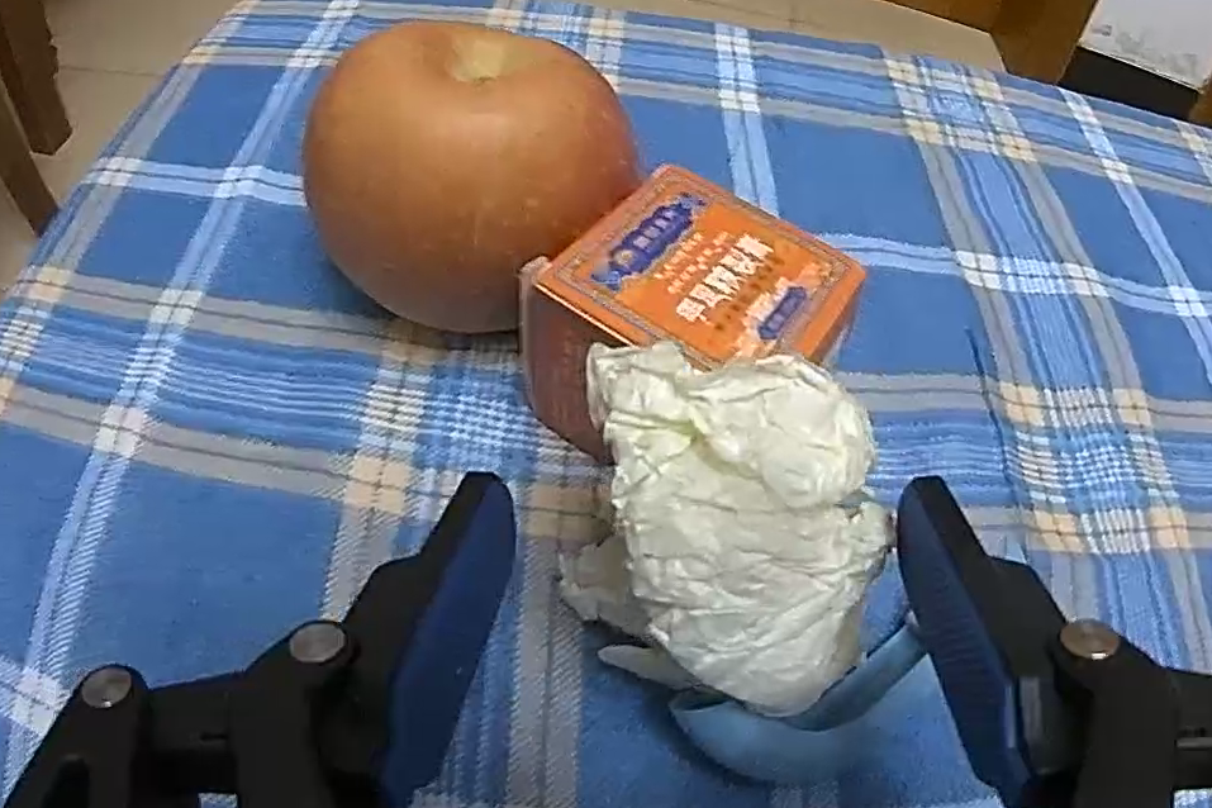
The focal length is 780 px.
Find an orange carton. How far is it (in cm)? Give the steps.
Position in the image: (692, 265)
Edges: (524, 362), (805, 233)
Span in pixels = sqrt((805 - 524)**2 + (362 - 233)**2) = 309 px
True span ~ 6.0 cm
Depth = focal length * true span / span in pixels = 780 * 6.0 / 309 = 15.1 cm
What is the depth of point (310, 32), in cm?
24.9
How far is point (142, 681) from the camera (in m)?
0.06
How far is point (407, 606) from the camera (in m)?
0.08
